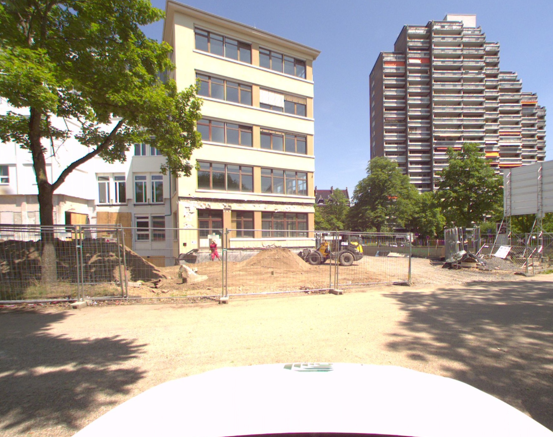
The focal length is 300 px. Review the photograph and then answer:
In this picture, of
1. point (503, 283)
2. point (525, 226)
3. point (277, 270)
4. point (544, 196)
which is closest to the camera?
point (503, 283)

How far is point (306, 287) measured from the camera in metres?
9.93

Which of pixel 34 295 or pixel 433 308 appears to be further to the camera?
pixel 34 295

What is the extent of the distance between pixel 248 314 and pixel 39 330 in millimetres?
3884

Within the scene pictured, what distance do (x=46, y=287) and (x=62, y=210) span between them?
24.8 m

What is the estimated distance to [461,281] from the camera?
1187cm

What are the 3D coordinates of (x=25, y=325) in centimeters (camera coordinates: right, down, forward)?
(-486, 210, 627)

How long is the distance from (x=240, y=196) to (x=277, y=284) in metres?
17.9

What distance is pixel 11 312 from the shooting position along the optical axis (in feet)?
24.7

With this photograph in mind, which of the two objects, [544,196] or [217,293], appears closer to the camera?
[217,293]

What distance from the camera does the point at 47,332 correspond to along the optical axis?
18.9 feet

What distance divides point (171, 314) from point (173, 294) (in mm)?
2710

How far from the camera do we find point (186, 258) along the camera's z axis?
2624 cm

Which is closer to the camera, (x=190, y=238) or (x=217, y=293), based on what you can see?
(x=217, y=293)

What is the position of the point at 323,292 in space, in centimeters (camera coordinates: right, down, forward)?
(154, 236, 952)

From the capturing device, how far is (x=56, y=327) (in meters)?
6.06

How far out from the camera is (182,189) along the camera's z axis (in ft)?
87.9

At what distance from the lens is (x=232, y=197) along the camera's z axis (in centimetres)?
2835

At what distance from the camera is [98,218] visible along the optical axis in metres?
32.8

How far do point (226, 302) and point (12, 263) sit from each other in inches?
339

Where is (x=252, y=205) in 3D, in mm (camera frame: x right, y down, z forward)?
(-2074, -1142, 29171)

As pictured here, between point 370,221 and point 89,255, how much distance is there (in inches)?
1351

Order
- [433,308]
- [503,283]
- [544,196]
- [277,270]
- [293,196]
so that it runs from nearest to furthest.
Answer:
1. [433,308]
2. [503,283]
3. [277,270]
4. [544,196]
5. [293,196]
